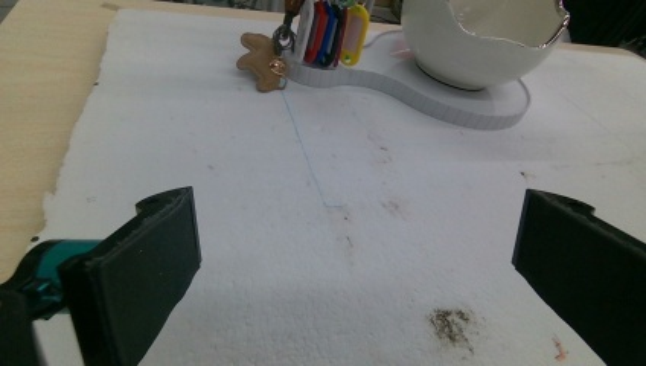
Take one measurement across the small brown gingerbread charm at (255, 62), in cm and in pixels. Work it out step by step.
Physical span: about 3.8 cm
Edge pixels: (238, 62), (284, 62)
Apparent span = 284 - 238 = 46 px
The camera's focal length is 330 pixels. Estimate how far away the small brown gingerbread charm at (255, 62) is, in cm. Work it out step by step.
Depth = focal length * physical span / apparent span = 330 * 3.8 / 46 = 27.3 cm
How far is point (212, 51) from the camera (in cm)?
29.4
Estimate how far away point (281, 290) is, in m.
0.156
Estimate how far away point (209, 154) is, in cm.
20.6
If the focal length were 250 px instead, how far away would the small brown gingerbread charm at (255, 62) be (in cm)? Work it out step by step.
Depth = focal length * physical span / apparent span = 250 * 3.8 / 46 = 20.7 cm
